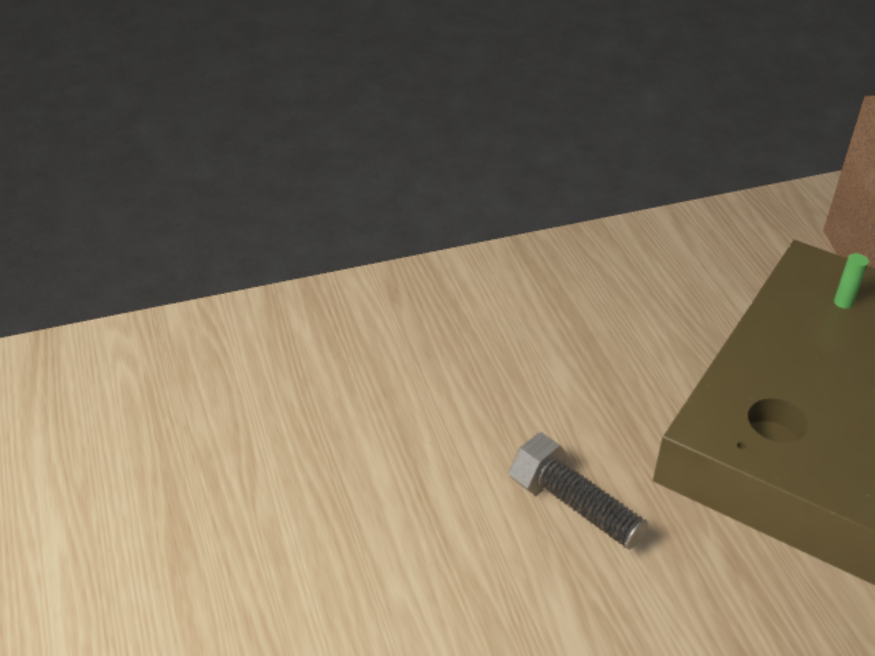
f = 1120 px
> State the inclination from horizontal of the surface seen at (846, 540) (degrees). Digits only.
90
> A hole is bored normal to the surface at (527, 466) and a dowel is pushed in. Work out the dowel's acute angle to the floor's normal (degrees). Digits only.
60
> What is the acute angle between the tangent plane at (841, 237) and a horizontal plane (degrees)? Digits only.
90
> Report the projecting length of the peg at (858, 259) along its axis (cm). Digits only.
2.8
